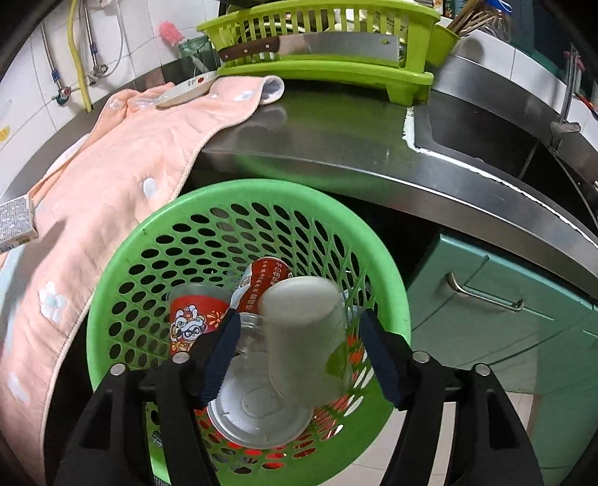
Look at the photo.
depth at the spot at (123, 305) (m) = 0.185
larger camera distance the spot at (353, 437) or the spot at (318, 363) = spot at (318, 363)
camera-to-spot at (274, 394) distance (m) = 0.170
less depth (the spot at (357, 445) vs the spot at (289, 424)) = spot at (357, 445)
